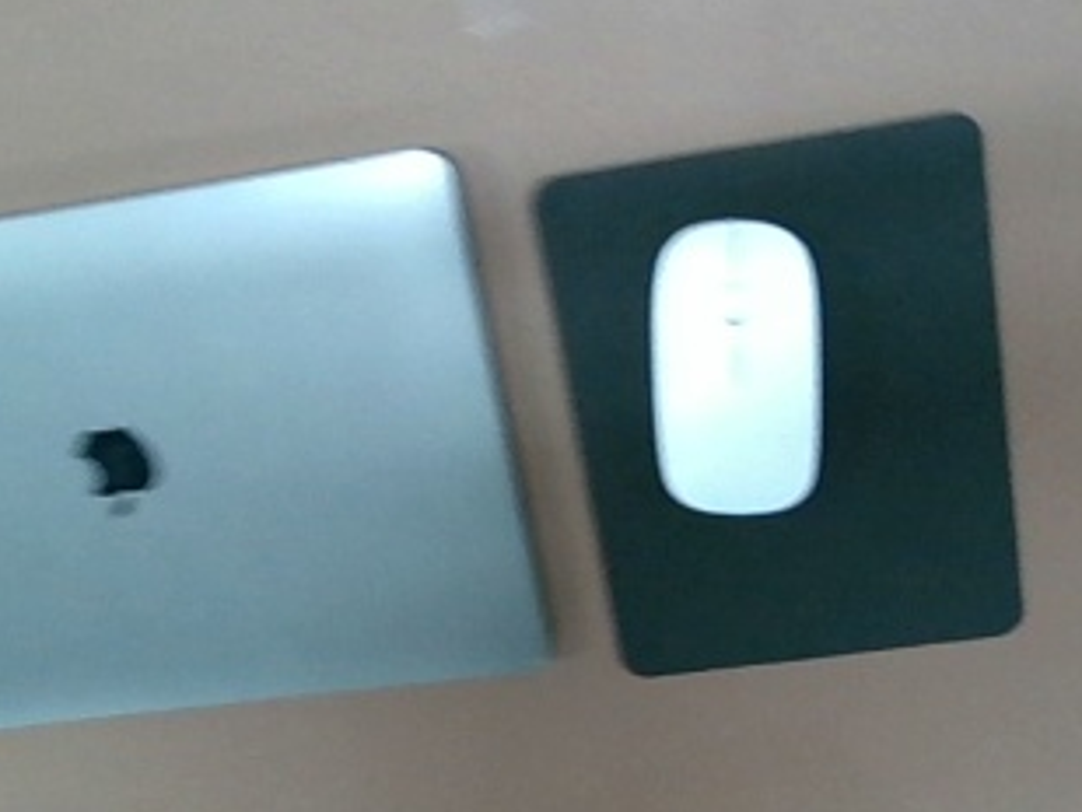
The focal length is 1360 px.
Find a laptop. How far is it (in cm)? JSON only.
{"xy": [141, 453], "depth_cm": 52.9}
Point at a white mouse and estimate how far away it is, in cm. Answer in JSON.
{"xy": [733, 278], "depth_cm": 48.9}
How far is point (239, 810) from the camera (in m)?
0.59
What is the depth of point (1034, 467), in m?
0.52
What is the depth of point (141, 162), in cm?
50.2
